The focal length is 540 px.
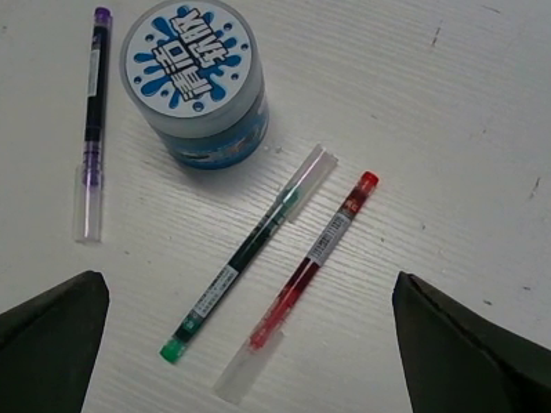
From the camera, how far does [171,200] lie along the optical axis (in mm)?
305

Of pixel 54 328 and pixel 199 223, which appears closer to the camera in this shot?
pixel 54 328

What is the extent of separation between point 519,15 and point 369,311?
0.646 feet

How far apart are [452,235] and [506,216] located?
32 millimetres

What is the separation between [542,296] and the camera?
0.283m

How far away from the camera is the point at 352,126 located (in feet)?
1.019

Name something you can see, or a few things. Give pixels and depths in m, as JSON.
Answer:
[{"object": "blue-and-white roll", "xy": [194, 80], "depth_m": 0.245}, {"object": "green pen", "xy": [240, 257], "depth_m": 0.290}]

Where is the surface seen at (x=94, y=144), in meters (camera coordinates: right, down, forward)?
(-0.103, -0.035, 0.310)

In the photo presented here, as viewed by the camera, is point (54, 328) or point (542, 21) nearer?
point (54, 328)

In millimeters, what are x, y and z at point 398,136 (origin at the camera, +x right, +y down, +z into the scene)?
(69, -40, 308)

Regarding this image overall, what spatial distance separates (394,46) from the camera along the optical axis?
0.321 metres

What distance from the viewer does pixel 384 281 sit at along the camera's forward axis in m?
0.289

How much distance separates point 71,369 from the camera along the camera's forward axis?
0.124m

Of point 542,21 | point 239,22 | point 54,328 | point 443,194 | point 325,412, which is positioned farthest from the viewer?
point 542,21

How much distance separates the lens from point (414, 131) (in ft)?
1.011

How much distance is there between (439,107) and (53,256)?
0.769 ft

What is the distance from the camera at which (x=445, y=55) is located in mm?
319

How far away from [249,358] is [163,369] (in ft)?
0.150
